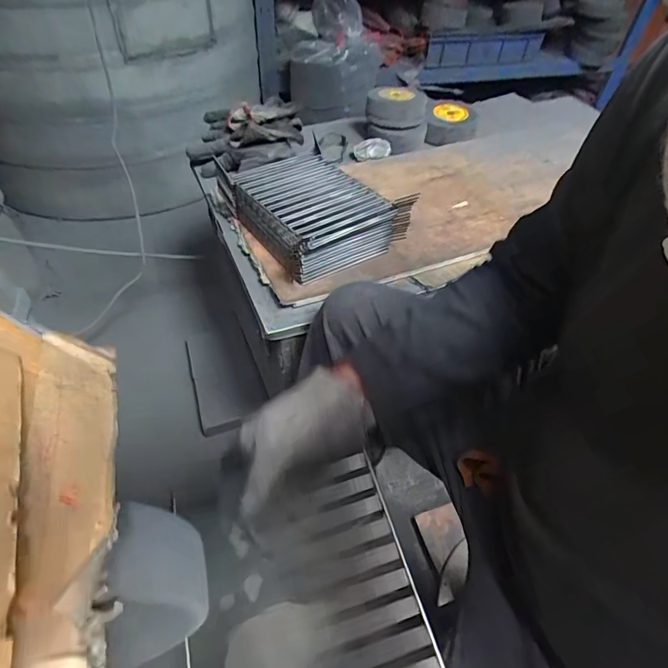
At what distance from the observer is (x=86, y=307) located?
4.485ft

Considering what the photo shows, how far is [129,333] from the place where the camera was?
1178 millimetres

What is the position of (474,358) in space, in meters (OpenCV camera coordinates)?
(0.131, 0.023, 0.407)

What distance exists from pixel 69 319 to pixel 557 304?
4.634ft

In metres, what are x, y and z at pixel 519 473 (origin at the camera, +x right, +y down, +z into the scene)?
(0.160, 0.120, 0.374)

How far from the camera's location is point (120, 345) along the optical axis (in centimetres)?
116.6

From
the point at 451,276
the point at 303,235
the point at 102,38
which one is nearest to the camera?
the point at 303,235

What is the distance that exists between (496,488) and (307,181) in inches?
22.91

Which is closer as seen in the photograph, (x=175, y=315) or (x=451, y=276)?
(x=451, y=276)

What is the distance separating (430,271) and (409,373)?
403 millimetres

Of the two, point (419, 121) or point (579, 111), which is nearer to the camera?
point (419, 121)

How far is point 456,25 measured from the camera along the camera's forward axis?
2273mm

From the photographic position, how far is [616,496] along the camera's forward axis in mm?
288

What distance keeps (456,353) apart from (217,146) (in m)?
0.73

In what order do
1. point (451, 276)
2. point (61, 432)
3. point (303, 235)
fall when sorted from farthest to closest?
point (451, 276)
point (303, 235)
point (61, 432)

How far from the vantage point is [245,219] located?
0.78 metres

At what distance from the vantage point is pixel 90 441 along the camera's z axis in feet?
0.82

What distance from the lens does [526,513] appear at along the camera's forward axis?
36.3 centimetres

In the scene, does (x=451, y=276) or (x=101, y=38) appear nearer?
(x=451, y=276)

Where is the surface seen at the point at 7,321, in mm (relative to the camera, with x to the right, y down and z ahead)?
(-187, -7, 249)

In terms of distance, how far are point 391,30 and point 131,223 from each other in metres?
1.80

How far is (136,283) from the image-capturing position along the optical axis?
1226 millimetres

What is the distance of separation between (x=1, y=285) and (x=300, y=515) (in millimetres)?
739
